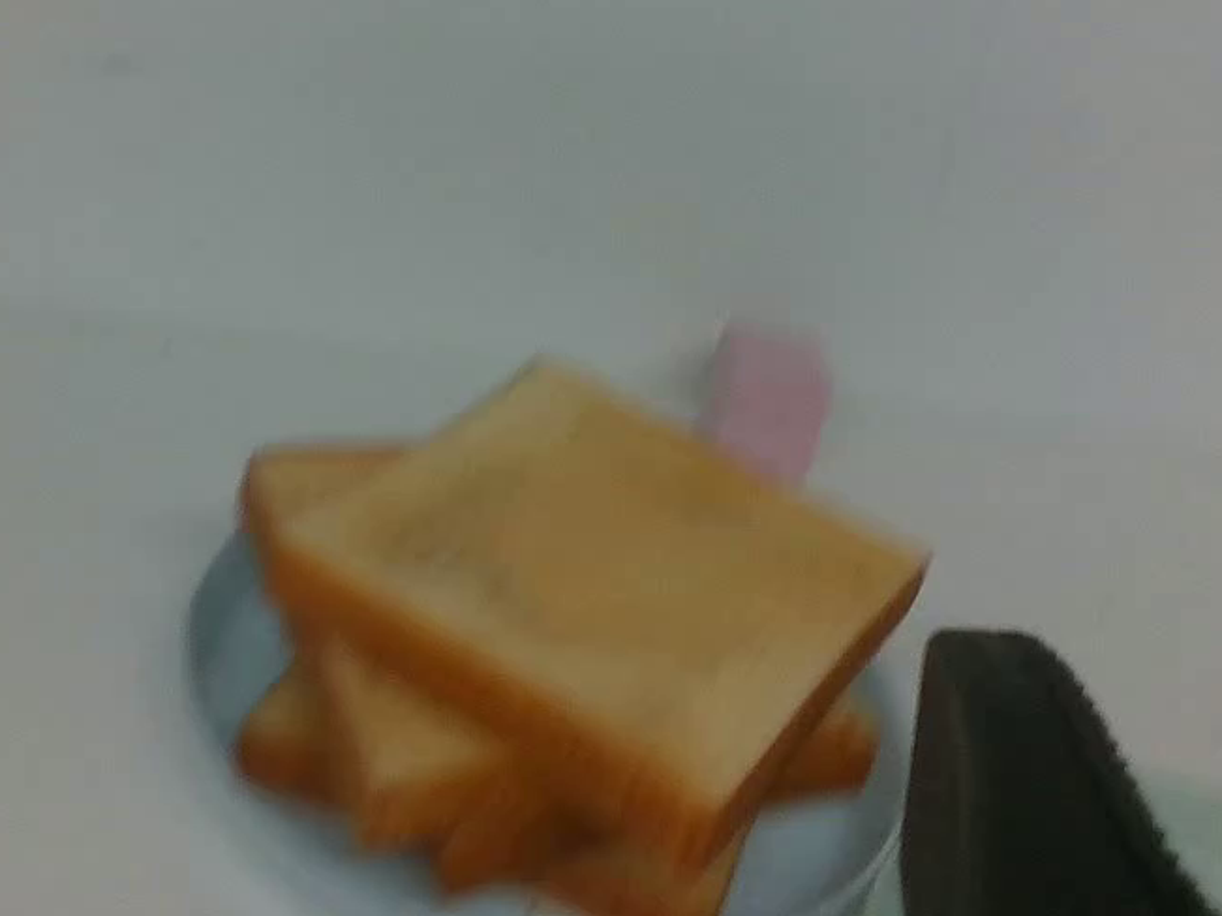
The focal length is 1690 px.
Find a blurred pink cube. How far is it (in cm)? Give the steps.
Location: (766, 400)
Opposite edges: (699, 383), (829, 415)
Size in pixels = sqrt((829 - 699)^2 + (415 - 383)^2) = 134 px
Real size ≈ 4.5 cm
Distance = focal length * real size / size in pixels = 1690 * 4.5 / 134 = 56.8 cm
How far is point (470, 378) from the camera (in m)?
0.57
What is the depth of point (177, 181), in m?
0.56
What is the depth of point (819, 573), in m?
0.38
